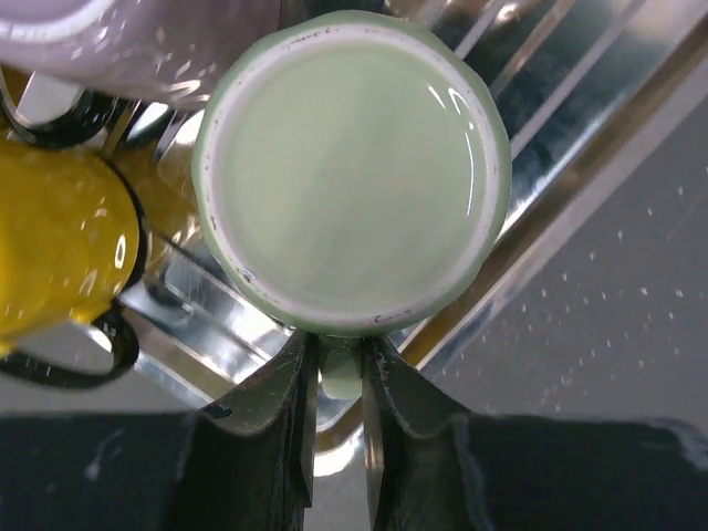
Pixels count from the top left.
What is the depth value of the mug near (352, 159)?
roughly 10.1 centimetres
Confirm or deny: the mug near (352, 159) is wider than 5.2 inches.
no
